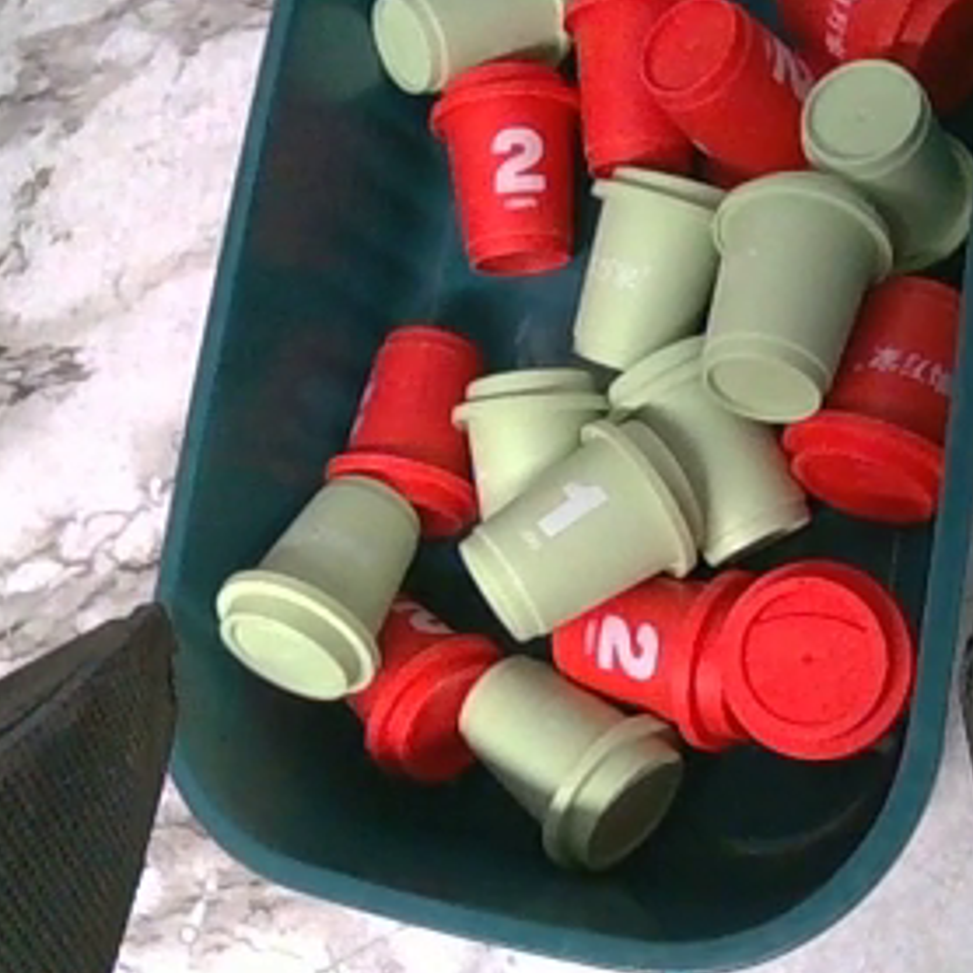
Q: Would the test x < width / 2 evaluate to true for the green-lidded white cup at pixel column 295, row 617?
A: yes
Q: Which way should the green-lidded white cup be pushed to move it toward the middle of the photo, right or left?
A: right
